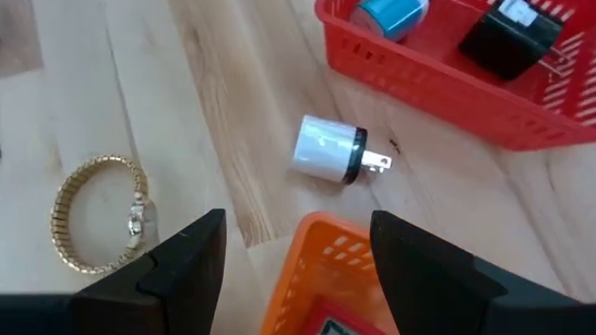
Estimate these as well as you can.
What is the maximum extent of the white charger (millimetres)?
About 52 mm.
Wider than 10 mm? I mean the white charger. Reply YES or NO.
YES
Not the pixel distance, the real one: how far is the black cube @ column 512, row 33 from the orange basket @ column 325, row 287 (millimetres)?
The distance is about 172 mm.
